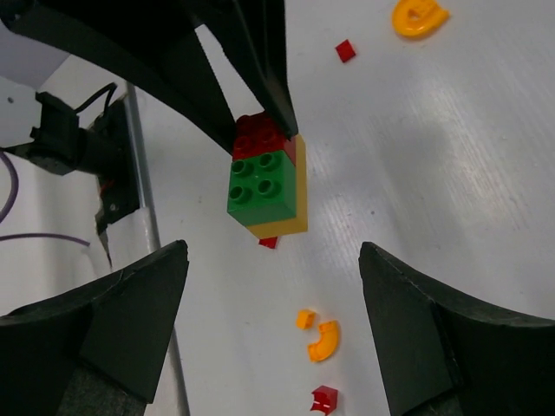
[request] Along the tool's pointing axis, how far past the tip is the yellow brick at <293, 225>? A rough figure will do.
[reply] 0.03 metres
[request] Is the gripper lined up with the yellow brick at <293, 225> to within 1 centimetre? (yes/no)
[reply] no
